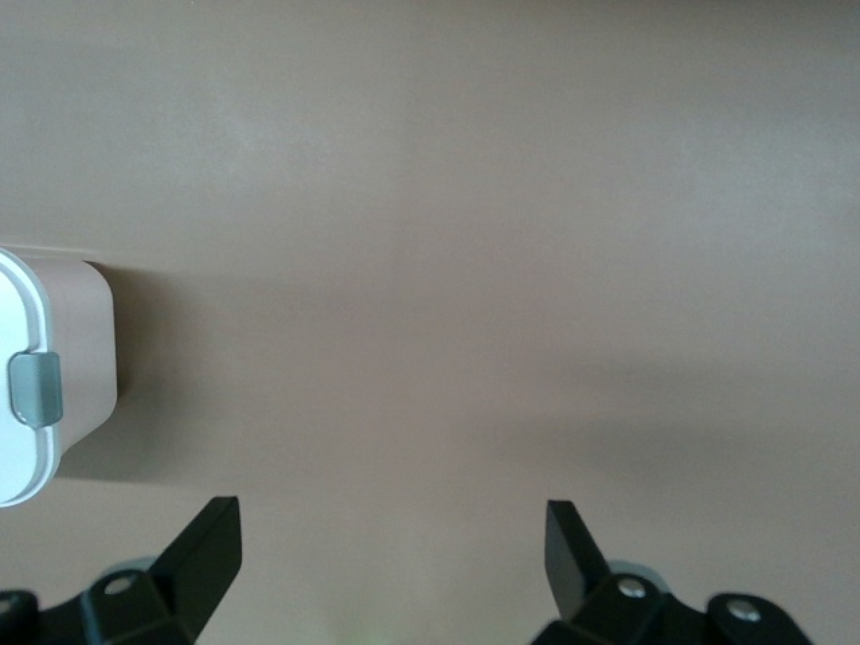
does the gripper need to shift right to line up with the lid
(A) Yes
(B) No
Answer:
B
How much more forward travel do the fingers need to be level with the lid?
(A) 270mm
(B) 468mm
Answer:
A
